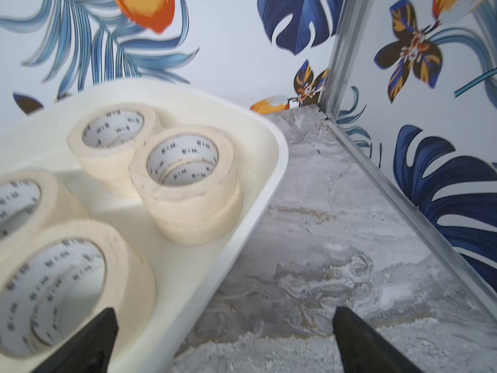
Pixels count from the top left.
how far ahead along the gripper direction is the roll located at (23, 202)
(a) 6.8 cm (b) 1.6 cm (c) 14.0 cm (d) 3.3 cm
(c) 14.0 cm

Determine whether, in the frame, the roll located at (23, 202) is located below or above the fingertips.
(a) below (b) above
(b) above

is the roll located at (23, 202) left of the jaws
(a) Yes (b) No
(a) Yes

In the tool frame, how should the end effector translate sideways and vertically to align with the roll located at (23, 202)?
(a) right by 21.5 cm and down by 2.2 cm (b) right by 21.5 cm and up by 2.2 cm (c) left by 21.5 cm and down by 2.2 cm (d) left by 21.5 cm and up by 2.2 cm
(c) left by 21.5 cm and down by 2.2 cm

